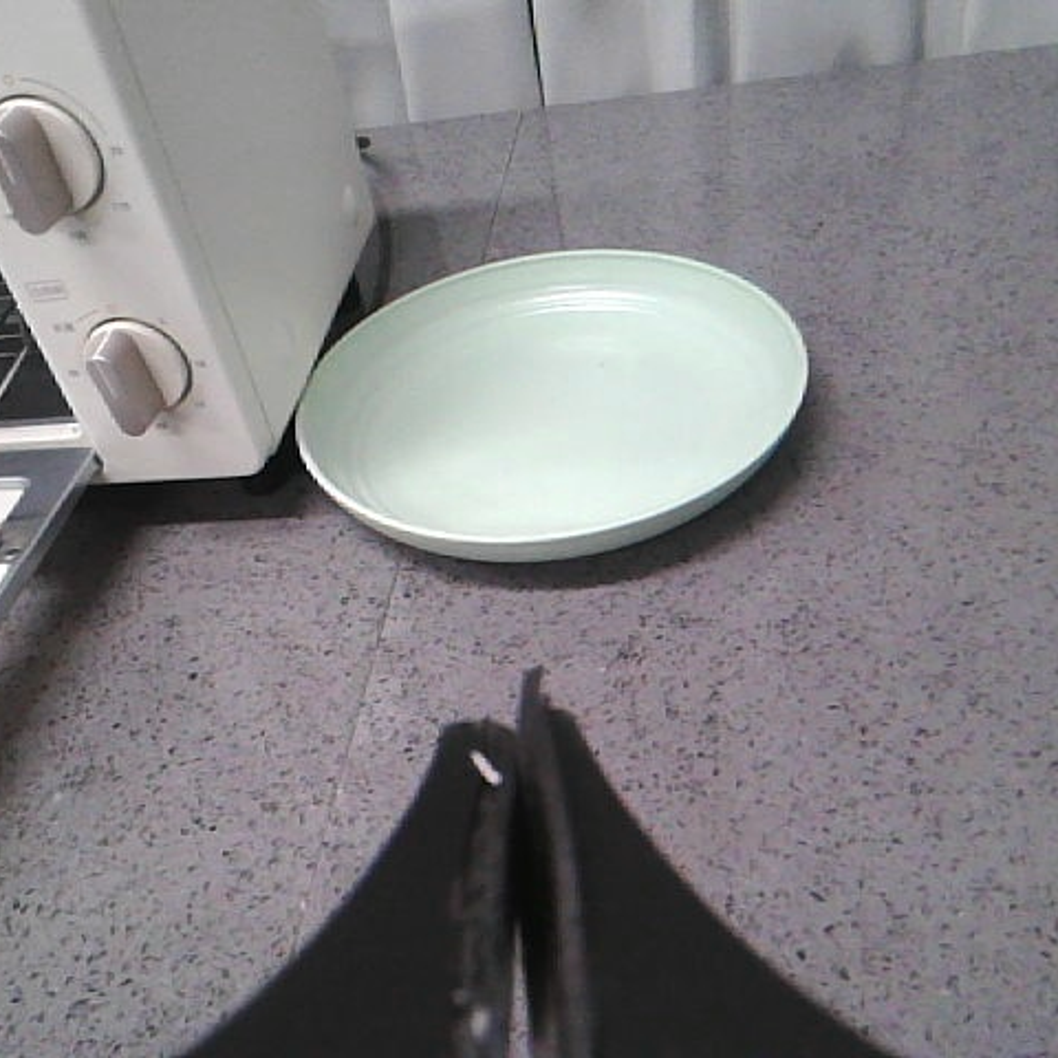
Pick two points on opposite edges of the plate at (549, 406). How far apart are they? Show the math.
Actual span ≈ 18.9 cm
Edges: (301, 445), (804, 367)
Span in pixels = √((804 − 301)² + (445 − 367)²) = 509 px
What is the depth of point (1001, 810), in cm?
28.1
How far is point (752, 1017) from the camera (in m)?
0.063
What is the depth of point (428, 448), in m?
0.436
